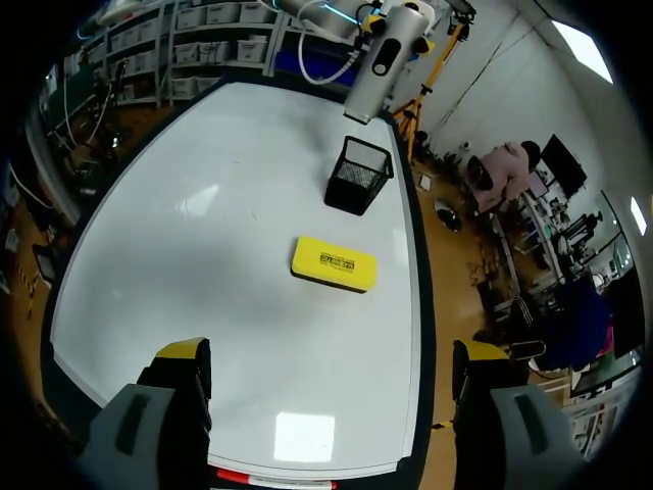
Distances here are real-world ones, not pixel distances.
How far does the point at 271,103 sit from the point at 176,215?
43.1 cm

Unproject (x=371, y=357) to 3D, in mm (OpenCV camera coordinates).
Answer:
(52, 139, 250)

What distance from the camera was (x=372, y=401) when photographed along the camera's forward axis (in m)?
0.220

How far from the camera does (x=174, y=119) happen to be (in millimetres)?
354

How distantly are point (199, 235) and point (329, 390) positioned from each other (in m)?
0.262

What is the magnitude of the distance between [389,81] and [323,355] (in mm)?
349

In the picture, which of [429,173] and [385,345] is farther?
[429,173]

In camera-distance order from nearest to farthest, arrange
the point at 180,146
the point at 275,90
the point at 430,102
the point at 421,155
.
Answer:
the point at 180,146, the point at 275,90, the point at 430,102, the point at 421,155

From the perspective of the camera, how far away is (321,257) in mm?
270

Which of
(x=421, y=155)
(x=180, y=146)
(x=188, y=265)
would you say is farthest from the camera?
(x=421, y=155)

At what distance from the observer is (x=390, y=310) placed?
0.955 ft

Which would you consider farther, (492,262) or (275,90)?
(492,262)

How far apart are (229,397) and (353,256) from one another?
0.236 meters

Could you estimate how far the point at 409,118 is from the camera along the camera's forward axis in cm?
153.3

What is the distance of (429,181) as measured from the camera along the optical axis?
6.664ft

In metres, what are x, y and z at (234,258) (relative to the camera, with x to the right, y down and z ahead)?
(-0.127, 0.011, 0.259)

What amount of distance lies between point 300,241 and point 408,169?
1.255 feet

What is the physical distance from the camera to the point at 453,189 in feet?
7.195

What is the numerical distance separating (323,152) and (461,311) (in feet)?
4.956

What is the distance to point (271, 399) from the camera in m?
0.191

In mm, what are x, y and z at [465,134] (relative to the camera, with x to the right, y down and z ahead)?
(1731, -1494, 2089)

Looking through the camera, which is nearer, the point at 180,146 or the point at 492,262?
the point at 180,146

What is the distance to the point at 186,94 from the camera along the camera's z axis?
142.3 cm
